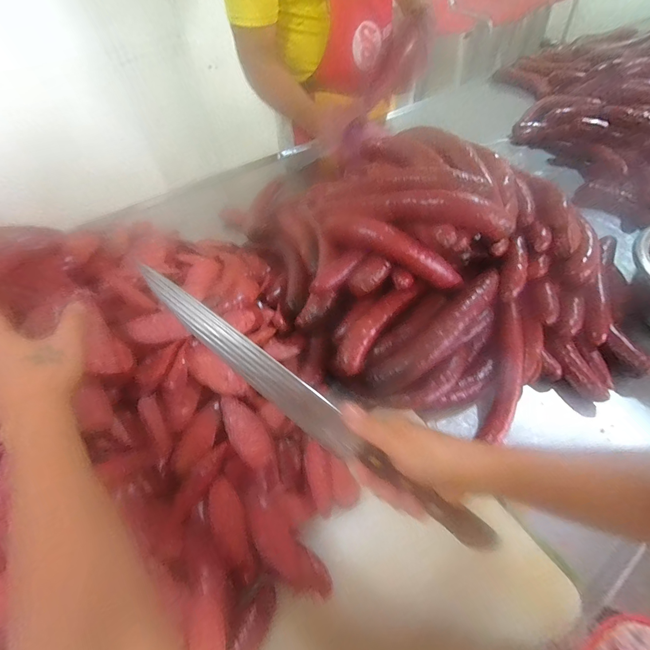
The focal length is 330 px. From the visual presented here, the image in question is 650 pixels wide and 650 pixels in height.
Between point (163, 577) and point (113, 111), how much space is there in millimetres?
2380

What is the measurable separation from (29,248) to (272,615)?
0.50m

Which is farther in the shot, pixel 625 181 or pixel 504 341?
pixel 625 181

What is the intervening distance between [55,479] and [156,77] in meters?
2.24

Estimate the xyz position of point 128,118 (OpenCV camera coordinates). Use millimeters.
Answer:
(-1137, -1198, 1909)

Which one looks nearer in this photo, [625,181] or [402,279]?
[402,279]

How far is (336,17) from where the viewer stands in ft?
2.69

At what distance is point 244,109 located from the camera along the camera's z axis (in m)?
1.97

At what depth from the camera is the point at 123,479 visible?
0.34 metres

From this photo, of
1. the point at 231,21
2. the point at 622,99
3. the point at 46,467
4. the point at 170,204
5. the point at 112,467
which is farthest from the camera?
the point at 170,204

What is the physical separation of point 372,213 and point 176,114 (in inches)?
80.70

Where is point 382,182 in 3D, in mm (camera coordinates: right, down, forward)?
(83, -206, 475)

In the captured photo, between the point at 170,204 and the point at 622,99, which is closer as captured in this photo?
the point at 622,99

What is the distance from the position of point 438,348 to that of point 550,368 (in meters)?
0.22

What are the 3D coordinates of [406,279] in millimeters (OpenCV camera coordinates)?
(118, -66, 477)

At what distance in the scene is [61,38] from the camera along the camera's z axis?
1.61 metres

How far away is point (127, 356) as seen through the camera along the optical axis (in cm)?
37.2

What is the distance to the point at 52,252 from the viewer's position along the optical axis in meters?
0.41

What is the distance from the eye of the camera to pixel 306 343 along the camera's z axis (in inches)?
20.27

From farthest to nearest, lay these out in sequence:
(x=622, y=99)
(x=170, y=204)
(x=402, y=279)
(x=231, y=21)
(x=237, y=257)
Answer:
1. (x=170, y=204)
2. (x=622, y=99)
3. (x=231, y=21)
4. (x=237, y=257)
5. (x=402, y=279)

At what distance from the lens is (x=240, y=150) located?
2118 mm

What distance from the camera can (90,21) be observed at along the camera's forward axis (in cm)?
158.8

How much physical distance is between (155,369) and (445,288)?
1.293 ft
